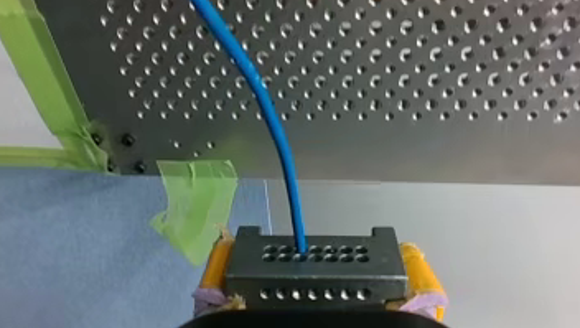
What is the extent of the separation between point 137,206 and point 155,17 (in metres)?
0.26

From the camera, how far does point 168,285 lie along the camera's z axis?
592mm

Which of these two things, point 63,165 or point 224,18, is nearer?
point 224,18

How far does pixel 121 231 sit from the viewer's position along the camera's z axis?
0.56 meters

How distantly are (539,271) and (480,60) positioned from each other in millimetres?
329

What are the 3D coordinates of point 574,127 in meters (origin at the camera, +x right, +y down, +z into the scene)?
(0.205, -0.026, 0.353)

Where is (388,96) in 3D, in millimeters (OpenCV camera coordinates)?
(72, -50, 363)

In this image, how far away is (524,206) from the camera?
485 mm

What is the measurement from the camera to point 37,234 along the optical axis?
0.57 m

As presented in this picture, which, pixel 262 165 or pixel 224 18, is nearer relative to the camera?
pixel 224 18

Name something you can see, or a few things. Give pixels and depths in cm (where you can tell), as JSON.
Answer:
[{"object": "black perforated connector", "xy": [317, 257], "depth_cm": 11.7}, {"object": "blue cable", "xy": [277, 127]}]

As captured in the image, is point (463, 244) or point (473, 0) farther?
point (463, 244)

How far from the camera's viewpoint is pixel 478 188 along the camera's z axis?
48.2 cm

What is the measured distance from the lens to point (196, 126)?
0.41 metres

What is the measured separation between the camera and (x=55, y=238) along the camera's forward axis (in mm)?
574

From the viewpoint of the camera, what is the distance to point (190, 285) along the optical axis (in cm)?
59.0

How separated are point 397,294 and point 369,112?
0.902 feet

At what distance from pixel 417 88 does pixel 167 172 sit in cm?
23.2
